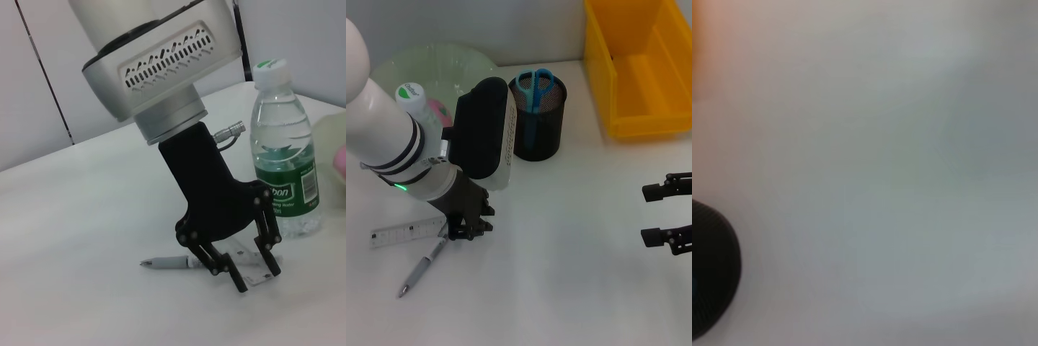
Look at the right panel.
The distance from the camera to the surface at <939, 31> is 24 cm.
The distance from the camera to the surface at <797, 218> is 23 cm.
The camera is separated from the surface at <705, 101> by 27 cm.
